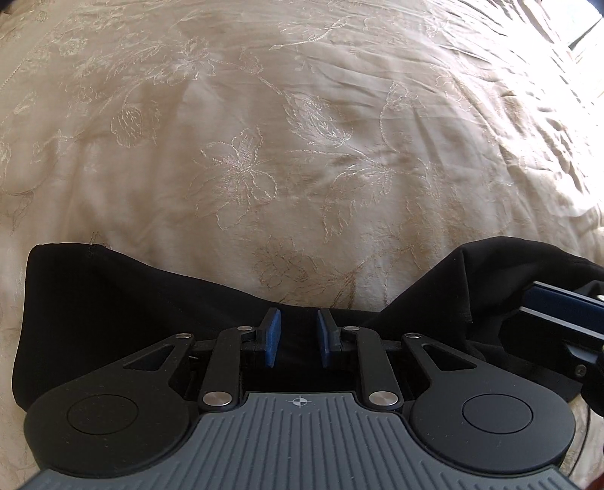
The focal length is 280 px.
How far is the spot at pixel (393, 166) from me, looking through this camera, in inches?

8in

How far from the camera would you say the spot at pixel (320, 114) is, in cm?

21cm

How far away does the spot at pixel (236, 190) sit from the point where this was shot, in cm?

18cm

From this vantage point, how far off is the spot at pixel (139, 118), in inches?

8in

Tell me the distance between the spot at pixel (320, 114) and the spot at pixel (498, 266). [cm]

17cm

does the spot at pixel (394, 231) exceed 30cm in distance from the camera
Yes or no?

no

